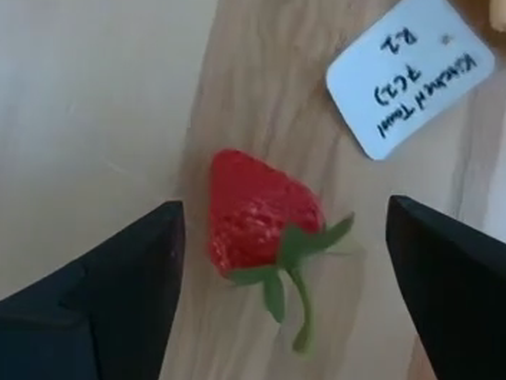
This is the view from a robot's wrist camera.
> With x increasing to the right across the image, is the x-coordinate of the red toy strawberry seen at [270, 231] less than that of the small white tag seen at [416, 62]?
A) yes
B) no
A) yes
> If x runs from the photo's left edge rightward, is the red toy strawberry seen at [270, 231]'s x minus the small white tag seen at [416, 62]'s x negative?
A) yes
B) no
A) yes
